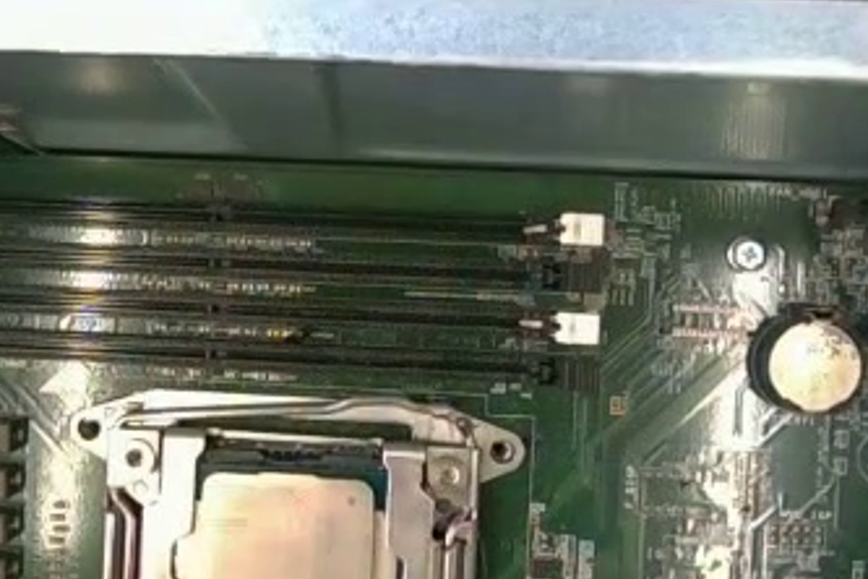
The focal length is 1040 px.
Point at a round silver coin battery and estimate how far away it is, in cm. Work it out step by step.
Position in the image: (806, 363)
Edges: (805, 314), (805, 413)
Size in the image = 413 − 314 = 99 px
Physical size ≈ 2.1 cm
Distance = focal length × physical size / size in the image = 1040 × 2.1 / 99 = 22.1 cm
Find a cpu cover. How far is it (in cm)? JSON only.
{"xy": [290, 423], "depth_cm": 23.3}
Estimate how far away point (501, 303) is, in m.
0.230
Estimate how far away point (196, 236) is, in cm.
23.5
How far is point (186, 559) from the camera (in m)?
0.230
